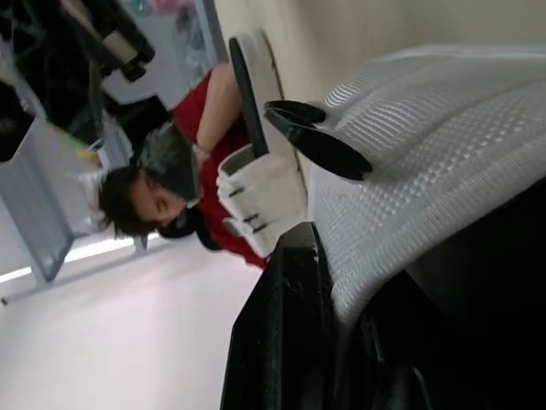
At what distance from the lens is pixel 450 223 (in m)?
0.055

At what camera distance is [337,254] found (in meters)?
0.066

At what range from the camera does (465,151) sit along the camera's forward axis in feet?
0.198

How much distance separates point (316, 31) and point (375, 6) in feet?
0.329

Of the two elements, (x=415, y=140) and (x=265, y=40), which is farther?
(x=265, y=40)

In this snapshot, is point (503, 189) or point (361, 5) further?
point (361, 5)

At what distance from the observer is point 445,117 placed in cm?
6.8

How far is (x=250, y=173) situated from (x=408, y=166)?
426 millimetres

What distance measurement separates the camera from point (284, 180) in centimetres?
48.6

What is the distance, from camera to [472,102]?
67 mm

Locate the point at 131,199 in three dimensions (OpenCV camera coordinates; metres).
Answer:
(-0.330, -0.011, 0.973)

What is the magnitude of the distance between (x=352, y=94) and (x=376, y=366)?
0.216 ft

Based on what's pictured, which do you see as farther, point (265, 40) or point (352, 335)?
point (265, 40)

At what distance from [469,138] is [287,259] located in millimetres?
34

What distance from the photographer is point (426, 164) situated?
6.2 cm

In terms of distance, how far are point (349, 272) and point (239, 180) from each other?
436 mm

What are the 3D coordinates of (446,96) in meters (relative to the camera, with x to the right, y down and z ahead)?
(0.031, -0.020, 0.073)

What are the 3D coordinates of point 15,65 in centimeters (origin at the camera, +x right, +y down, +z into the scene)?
(-8.8, -4.8, 14.2)

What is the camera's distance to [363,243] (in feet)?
0.205

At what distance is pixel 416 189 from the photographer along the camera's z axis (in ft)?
0.197

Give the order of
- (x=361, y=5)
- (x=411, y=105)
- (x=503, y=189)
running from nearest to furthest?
(x=503, y=189) → (x=411, y=105) → (x=361, y=5)

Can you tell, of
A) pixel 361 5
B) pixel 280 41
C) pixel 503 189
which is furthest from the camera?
pixel 280 41

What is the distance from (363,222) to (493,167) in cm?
2.1
